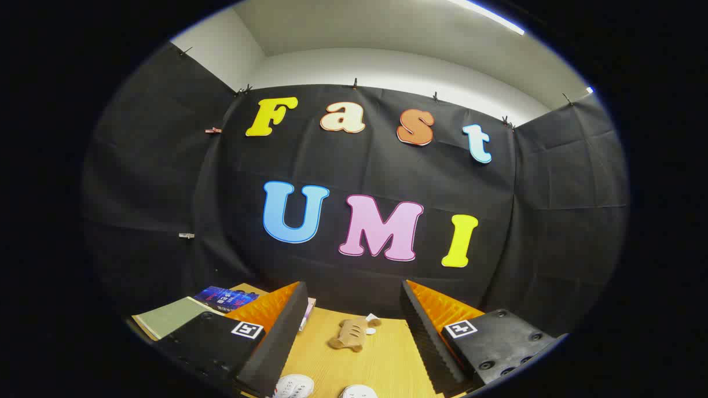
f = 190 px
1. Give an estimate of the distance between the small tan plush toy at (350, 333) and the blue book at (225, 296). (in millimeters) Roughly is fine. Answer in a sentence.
The distance is about 541 mm.
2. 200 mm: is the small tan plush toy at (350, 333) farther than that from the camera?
yes
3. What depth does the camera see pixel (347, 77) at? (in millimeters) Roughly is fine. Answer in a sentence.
The camera is 1082 mm from pixel (347, 77).
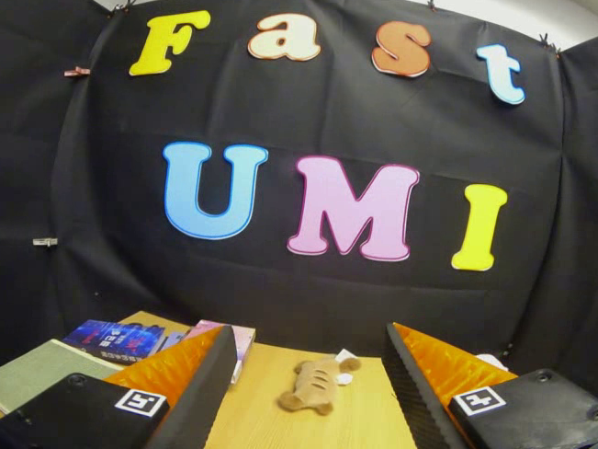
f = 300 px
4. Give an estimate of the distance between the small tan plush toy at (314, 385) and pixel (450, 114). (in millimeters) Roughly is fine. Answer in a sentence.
The distance is about 935 mm.
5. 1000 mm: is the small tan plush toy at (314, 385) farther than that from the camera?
no
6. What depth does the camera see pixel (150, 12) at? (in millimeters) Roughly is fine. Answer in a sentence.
The camera is 871 mm from pixel (150, 12).
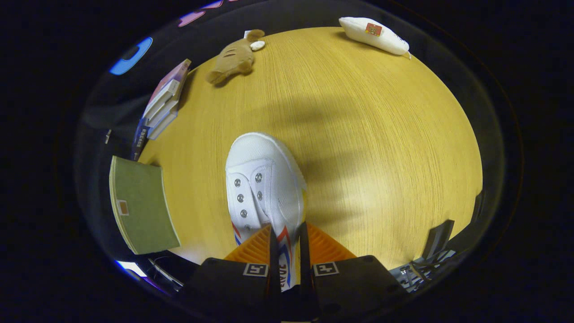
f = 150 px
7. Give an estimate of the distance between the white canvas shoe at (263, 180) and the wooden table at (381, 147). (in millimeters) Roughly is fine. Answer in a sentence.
The distance is about 155 mm.
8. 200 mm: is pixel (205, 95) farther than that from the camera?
yes
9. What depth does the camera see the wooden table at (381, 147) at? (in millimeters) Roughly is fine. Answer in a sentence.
The camera is 167 mm from the wooden table at (381, 147).
